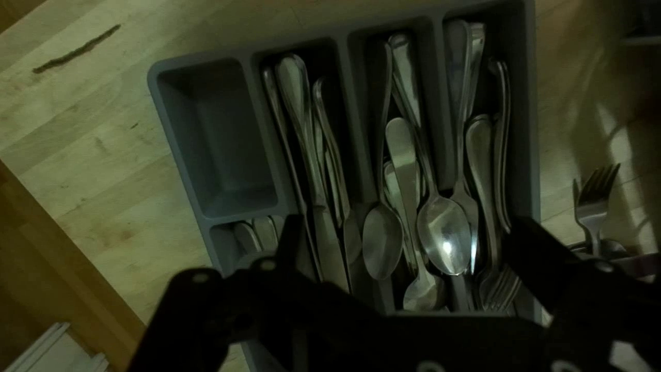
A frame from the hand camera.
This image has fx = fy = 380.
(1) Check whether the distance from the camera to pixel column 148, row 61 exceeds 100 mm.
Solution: Yes
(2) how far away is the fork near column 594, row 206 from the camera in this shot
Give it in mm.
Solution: 325 mm
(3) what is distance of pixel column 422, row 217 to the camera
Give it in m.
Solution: 0.305 m
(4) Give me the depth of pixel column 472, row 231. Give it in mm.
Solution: 309 mm
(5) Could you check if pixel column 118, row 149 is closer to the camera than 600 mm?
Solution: Yes
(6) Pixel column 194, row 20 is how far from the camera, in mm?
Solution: 282 mm
